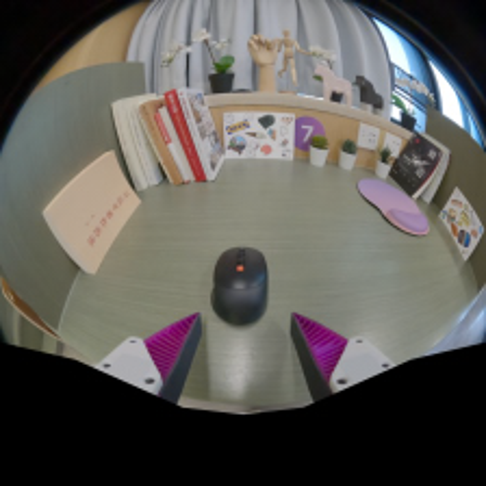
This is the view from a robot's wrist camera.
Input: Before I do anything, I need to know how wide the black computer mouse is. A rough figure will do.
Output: About 6 cm, judging by the image.
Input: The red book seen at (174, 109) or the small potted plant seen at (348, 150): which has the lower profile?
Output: The small potted plant is less tall.
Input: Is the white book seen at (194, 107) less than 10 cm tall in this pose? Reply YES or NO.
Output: NO
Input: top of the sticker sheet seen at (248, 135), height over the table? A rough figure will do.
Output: Its top is 14 cm up.
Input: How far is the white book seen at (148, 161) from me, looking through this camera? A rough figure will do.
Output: I'd estimate 40 cm.
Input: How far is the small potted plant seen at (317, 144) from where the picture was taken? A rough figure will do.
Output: The small potted plant seen at (317, 144) sits about 47 cm away.
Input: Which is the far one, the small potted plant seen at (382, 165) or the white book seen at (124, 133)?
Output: The small potted plant, by depth.
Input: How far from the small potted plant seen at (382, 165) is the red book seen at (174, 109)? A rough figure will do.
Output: They're about 63 cm apart.
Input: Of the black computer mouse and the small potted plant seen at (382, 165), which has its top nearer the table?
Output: It's the black computer mouse.
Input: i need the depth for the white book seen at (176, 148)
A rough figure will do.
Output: About 38 cm from the camera.
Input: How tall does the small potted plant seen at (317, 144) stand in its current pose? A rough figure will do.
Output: It's 9 cm tall.
